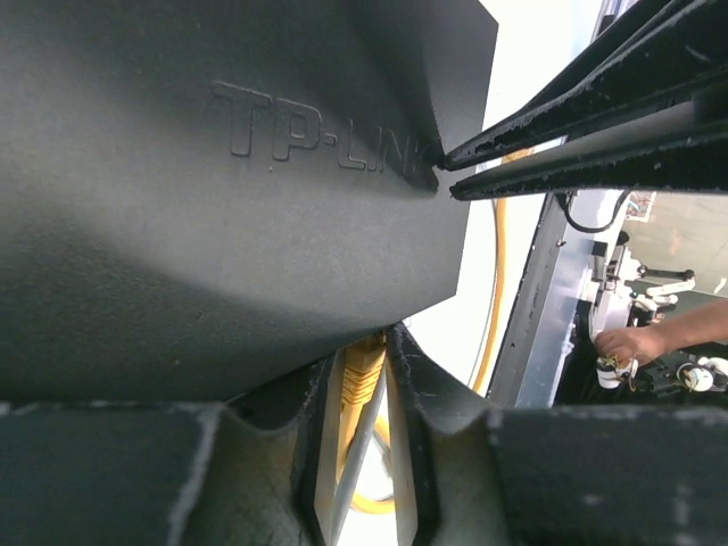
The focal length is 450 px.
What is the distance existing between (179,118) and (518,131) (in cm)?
8.5

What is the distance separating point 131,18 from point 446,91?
0.09 m

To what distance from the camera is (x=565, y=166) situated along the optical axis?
4.29 inches

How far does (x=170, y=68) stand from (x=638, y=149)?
95 mm

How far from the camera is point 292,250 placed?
90mm

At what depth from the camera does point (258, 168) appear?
0.08 metres

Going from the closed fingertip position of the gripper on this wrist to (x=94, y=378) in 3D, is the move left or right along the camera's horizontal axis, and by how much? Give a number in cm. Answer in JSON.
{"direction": "left", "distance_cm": 3.6}

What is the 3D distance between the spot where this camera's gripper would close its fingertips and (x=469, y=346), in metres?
0.16

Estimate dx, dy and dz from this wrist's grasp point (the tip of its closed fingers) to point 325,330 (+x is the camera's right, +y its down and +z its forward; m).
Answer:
(-0.008, -0.005, -0.044)

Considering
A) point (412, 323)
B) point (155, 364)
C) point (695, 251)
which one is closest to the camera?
point (155, 364)

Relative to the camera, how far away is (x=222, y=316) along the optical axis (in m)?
0.08

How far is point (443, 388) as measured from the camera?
3.45 inches

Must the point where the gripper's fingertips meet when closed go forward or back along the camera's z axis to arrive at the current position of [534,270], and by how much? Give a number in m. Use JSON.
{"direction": "forward", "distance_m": 0.263}

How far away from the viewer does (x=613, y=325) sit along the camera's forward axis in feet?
3.36

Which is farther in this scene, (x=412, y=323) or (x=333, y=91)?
(x=412, y=323)

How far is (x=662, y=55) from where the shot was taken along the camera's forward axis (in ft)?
0.29

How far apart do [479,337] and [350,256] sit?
0.735 ft

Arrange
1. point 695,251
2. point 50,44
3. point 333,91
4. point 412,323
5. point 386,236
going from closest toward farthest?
point 50,44, point 333,91, point 386,236, point 412,323, point 695,251

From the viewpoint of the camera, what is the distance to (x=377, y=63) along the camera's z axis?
0.10 m

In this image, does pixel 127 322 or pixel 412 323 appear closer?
pixel 127 322

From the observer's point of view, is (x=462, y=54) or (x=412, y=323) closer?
(x=462, y=54)

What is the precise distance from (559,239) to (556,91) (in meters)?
0.39

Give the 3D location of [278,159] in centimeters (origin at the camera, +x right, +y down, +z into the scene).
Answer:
(-1.6, -2.1, 8.1)

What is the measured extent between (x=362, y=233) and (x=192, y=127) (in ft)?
0.17

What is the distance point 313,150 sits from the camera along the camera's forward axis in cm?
8.9

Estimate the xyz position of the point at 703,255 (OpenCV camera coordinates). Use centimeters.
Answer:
(248.5, -15.7, 325.6)

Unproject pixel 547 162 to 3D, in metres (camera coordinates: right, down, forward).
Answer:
(0.045, -0.029, 0.112)
